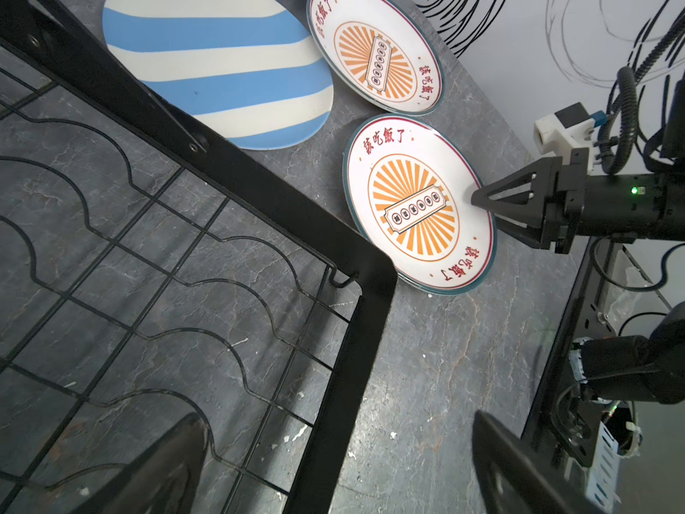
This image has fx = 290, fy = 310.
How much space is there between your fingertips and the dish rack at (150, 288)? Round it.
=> 6 inches
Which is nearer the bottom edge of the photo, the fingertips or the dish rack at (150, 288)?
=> the fingertips
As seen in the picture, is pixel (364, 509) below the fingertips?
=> yes
